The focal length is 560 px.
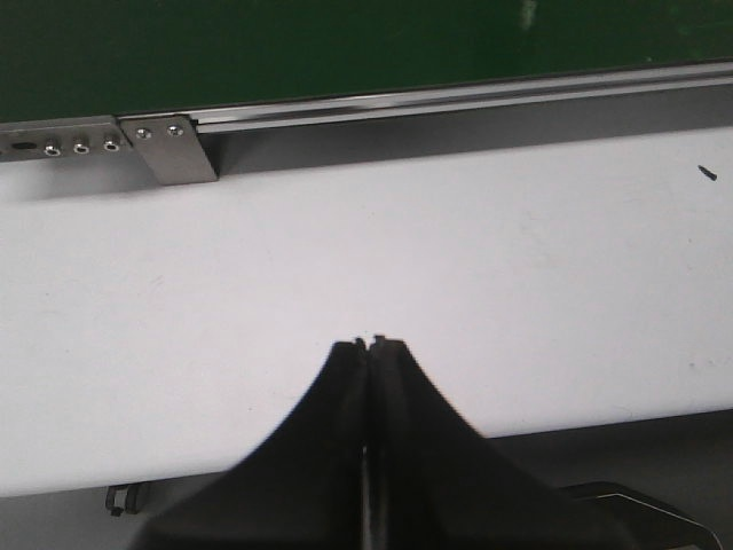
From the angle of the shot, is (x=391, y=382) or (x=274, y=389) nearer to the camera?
(x=391, y=382)

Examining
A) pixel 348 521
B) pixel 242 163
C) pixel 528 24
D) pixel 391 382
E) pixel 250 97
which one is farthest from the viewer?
pixel 242 163

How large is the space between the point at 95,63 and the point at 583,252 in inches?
11.30

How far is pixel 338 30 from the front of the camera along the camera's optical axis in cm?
30.0

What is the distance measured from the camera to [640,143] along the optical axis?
1.184 feet

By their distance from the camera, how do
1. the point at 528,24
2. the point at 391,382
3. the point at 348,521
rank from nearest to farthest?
the point at 348,521, the point at 391,382, the point at 528,24

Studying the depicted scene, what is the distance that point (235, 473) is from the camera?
6.8cm

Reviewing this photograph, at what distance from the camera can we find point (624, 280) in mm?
329

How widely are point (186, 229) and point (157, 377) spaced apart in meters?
0.086

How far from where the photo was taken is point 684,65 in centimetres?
29.8

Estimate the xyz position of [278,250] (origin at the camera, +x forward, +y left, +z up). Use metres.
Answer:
(0.330, 0.052, -0.001)

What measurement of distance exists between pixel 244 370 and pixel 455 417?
239 mm

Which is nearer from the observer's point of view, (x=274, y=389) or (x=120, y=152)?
(x=274, y=389)

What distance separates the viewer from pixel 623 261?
33.3 cm

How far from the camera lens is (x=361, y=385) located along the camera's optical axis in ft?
0.334

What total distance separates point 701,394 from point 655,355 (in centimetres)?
3.0

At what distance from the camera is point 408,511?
72 millimetres

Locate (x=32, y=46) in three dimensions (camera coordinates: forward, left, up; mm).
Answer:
(291, 172, 104)

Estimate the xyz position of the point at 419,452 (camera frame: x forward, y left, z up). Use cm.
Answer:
(7.3, -0.7, -2.6)

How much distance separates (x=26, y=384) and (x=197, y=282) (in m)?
0.101

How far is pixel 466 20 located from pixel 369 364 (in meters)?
0.247

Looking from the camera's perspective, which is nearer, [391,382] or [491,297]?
[391,382]

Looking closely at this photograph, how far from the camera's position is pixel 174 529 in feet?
0.181
